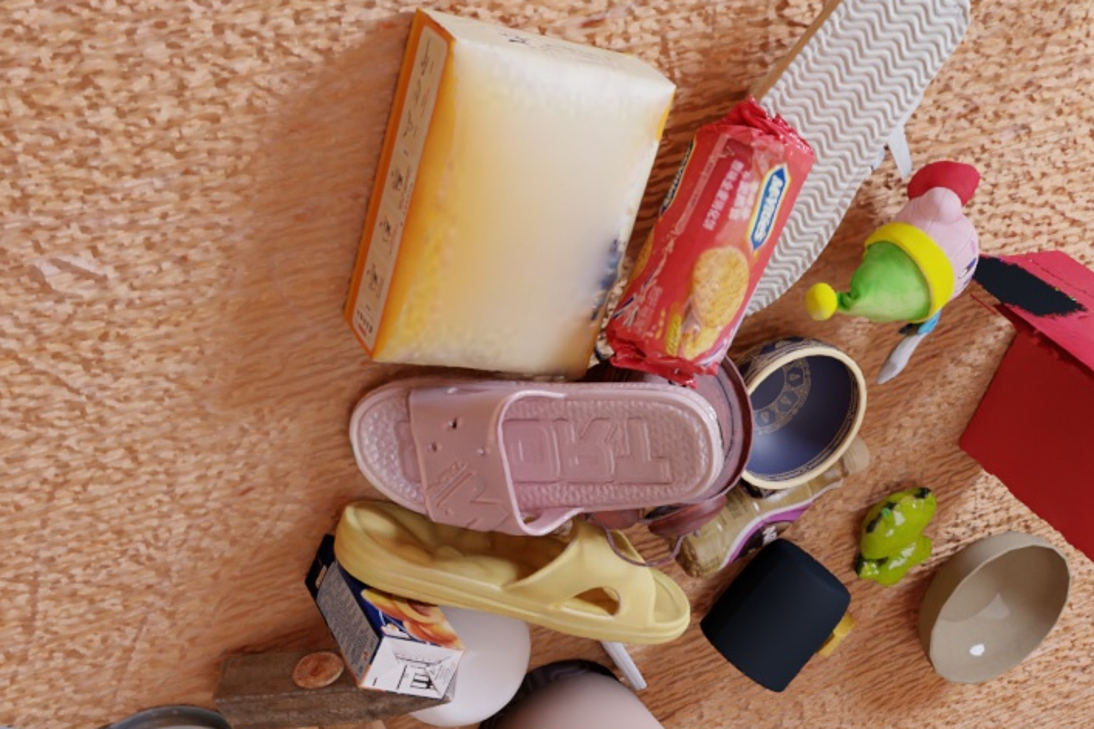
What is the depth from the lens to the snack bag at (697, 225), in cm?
86.2
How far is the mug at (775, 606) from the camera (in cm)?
113.4
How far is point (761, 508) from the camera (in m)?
1.038
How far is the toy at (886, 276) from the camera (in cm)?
98.0
